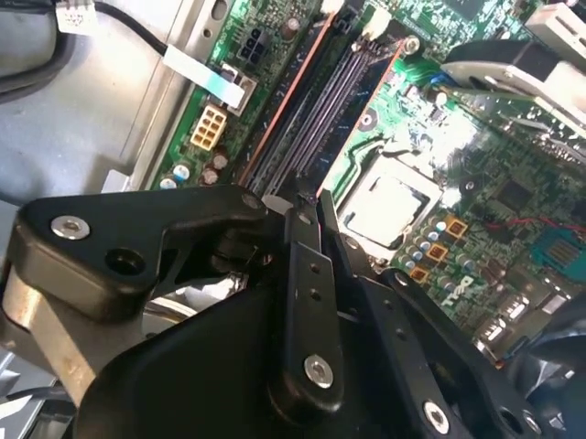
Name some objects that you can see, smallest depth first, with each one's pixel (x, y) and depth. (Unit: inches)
1. black cable: [136, 26], 5.9 in
2. black cable: [65, 43], 6.4 in
3. green computer motherboard: [461, 198], 8.3 in

